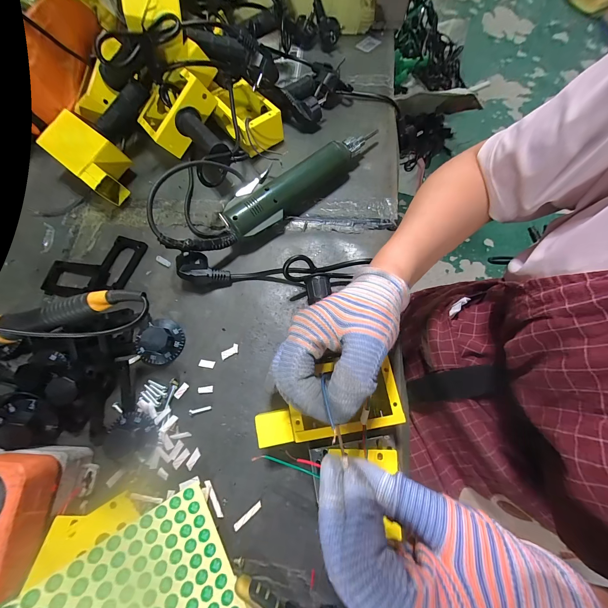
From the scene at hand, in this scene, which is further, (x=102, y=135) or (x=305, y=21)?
(x=305, y=21)

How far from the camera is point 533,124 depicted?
22.3 cm

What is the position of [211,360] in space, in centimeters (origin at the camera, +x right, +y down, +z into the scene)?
(-10.2, 6.2, 29.5)

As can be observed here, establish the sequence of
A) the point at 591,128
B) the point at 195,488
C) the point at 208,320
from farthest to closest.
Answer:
the point at 208,320
the point at 195,488
the point at 591,128

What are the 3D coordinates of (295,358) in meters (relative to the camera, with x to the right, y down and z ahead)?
(-0.006, 0.035, 0.176)

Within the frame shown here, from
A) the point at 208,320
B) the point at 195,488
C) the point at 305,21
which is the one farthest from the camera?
the point at 305,21

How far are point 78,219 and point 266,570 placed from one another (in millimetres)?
471

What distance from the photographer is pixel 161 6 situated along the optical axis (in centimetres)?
32.0

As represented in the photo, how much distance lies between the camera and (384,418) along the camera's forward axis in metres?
0.23

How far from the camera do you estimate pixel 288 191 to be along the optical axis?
333mm

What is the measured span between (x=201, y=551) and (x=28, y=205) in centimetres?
49.5

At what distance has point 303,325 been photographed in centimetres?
18.3

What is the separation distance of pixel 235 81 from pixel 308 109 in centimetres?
12.1

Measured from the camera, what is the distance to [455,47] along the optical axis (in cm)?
141.0

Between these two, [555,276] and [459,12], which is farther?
[459,12]

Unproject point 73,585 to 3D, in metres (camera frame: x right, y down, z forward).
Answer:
(-0.170, 0.208, 0.198)

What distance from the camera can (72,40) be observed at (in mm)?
394

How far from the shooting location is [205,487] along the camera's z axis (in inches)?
9.93

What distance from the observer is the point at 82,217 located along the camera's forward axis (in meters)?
0.38

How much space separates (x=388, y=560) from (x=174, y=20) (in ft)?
1.75

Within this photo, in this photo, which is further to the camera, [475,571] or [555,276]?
[555,276]

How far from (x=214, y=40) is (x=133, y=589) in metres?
0.62

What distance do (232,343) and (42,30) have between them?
19.25 inches
